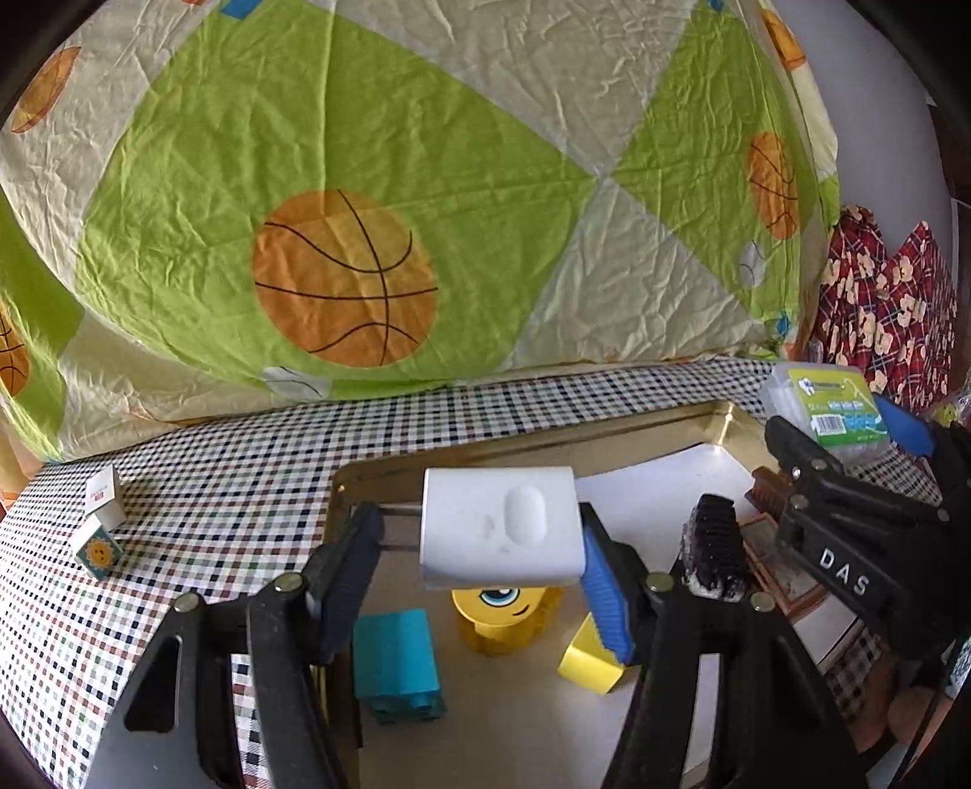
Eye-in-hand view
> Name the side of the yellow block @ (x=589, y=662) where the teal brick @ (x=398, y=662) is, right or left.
Left
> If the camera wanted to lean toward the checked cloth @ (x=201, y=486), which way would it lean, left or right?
Left
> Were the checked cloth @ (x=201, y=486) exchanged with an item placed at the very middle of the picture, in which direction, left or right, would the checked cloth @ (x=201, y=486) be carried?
Right
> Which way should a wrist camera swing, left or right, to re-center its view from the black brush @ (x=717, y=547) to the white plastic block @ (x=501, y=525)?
Left
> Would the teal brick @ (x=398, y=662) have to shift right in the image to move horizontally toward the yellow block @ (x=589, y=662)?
Yes
